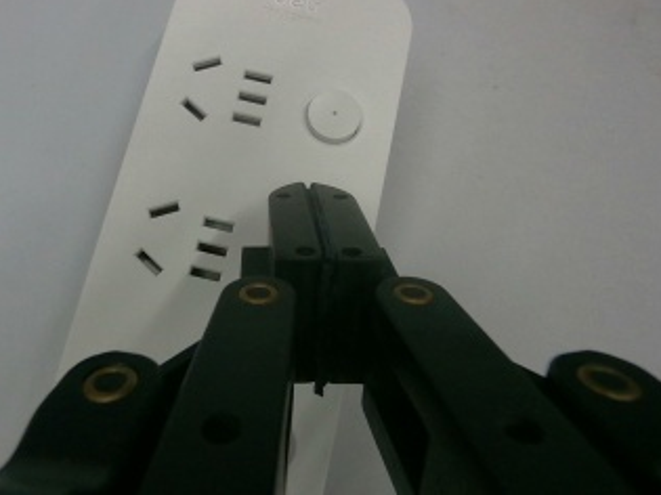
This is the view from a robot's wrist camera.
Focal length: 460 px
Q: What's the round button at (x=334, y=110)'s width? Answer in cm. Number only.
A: 1.5
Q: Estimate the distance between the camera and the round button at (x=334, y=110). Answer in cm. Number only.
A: 12.2
